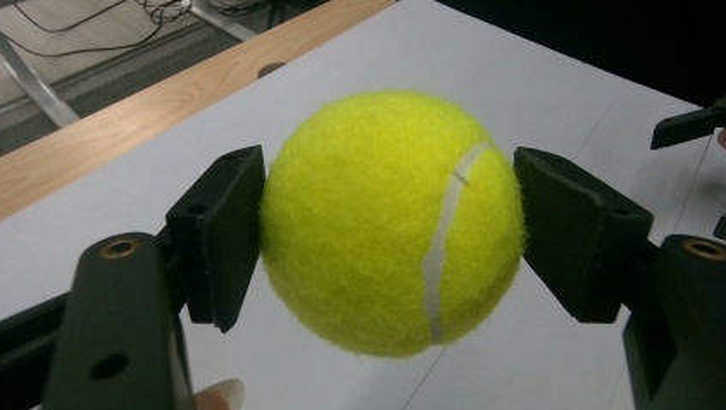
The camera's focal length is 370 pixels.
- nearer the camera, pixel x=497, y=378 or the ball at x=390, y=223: the ball at x=390, y=223
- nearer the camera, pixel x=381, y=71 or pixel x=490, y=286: pixel x=490, y=286
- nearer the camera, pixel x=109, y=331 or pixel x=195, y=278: pixel x=109, y=331
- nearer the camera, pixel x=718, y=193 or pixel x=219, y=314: pixel x=219, y=314
